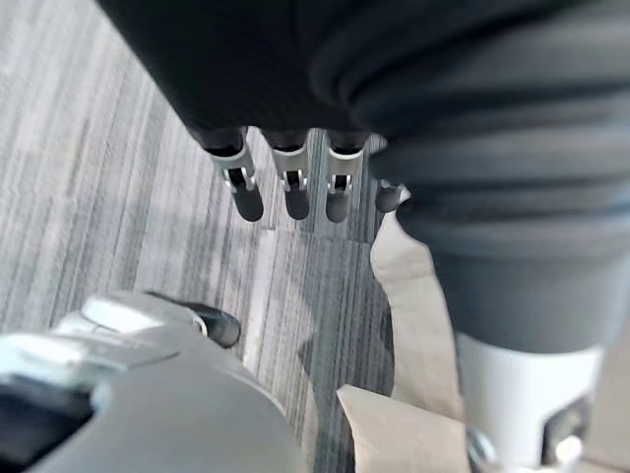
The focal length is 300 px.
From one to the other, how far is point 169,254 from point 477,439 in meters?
0.53

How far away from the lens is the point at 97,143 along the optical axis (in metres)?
0.52

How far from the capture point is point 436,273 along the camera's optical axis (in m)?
0.07

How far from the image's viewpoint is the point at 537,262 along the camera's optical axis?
2.16 inches

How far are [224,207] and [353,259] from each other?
0.26 metres

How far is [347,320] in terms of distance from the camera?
54.6 cm

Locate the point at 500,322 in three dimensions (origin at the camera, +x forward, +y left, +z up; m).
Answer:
(0.063, -0.037, -0.016)

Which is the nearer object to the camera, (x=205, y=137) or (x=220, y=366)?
(x=205, y=137)

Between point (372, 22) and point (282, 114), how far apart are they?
0.04 meters

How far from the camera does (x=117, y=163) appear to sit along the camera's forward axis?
518 mm

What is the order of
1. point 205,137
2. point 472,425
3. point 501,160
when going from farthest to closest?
1. point 205,137
2. point 472,425
3. point 501,160

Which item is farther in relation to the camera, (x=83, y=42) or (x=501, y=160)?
(x=83, y=42)

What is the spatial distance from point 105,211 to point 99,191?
3.6 cm

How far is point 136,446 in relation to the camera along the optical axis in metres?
0.11

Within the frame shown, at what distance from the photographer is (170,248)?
51.6 centimetres

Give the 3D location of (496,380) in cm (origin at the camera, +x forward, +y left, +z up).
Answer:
(6.9, -4.0, -3.1)

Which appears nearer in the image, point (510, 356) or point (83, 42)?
point (510, 356)

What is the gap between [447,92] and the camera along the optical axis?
4.9 cm

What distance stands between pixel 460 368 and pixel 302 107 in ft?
0.27

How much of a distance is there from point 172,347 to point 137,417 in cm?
7.5

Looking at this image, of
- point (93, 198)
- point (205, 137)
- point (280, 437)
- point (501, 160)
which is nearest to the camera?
point (501, 160)

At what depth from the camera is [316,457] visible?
0.52 m

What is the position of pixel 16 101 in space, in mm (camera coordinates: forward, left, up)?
(506, 529, 250)
